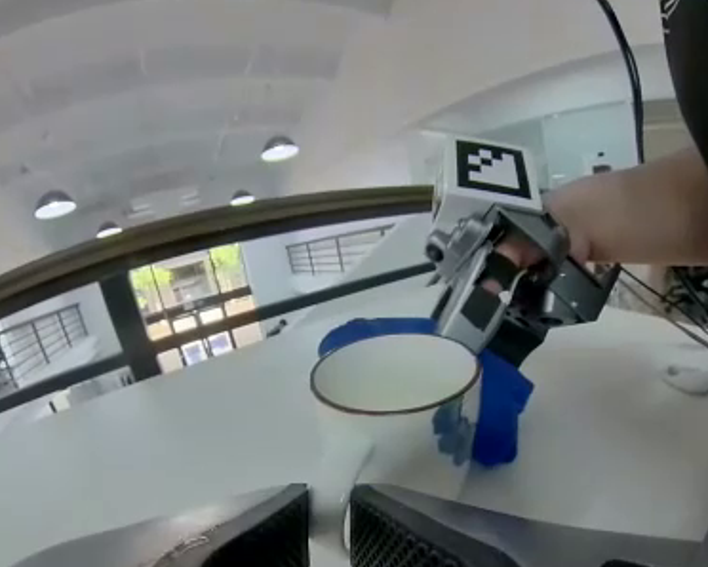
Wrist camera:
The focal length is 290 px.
Estimate depth: the cloth near (x=495, y=415). Measure in centimetres. 16.9
Estimate the distance between the camera and the surface at (x=267, y=463). Measure in centimetres. 19.7
Judging by depth only, is the surface at (x=436, y=117) nearer to the viewer than the surface at (x=585, y=448)? No.
